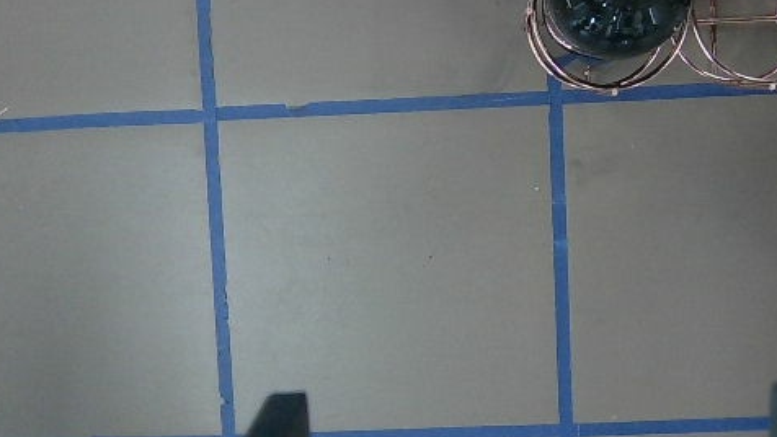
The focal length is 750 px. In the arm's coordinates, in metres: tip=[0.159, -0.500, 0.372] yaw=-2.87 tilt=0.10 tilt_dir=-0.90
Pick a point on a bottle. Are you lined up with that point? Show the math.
Bottle: at (603, 12)
Where the gripper would land: (518, 207)
Gap right in the picture ≈ 0.039 m
Gap up in the picture ≈ 0.110 m
Picture right, in the arm's axes = (cos(yaw), sin(yaw)) = (cos(-2.87), sin(-2.87)) = (-0.963, -0.268)
Picture up, in the arm's axes = (-sin(yaw), cos(yaw)) = (0.268, -0.963)
Move = gap right × picture right + gap up × picture up = 0.039 × (-0.963, -0.268) + 0.110 × (0.268, -0.963) = (-0.008, -0.116) m
Target = tip + move = (0.159, -0.500) + (-0.008, -0.116) = (0.151, -0.616) m
Length of the move = √((-0.008)² + (-0.116)²) = 0.116 m
Lined up (within 0.02 m)? 0.116 ≥ 0.02, so no
